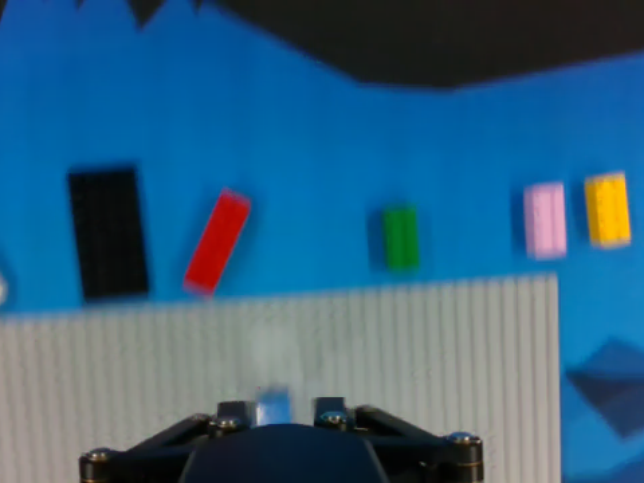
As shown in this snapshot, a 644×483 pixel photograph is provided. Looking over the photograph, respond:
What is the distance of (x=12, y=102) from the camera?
0.284 meters

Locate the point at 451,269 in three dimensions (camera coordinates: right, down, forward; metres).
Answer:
(0.067, 0.014, 0.319)

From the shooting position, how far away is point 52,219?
0.951 ft

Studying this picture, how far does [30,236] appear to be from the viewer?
0.289 m

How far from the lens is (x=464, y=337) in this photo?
0.321 meters

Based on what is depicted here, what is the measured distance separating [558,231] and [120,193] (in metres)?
0.221

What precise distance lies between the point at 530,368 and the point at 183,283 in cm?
18.7

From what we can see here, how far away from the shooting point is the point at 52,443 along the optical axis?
0.296 m

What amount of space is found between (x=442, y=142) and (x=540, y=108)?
54mm

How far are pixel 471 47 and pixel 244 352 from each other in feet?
0.632

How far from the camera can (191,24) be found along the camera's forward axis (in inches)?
11.58

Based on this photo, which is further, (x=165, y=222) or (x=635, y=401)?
(x=635, y=401)

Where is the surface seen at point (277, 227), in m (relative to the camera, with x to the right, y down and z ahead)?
(-0.023, -0.007, 0.305)

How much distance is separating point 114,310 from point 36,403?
6.0 cm

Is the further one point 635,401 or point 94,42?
point 635,401

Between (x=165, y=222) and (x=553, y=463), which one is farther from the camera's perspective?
(x=553, y=463)

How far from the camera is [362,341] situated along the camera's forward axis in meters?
0.314

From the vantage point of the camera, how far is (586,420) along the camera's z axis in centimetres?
33.5

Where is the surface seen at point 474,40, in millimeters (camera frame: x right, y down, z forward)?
(77, -101, 315)

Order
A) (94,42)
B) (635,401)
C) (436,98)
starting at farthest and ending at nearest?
(635,401)
(436,98)
(94,42)

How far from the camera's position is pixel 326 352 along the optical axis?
0.311m

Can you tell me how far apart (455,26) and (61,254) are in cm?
22.7

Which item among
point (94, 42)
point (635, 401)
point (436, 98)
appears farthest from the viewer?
point (635, 401)
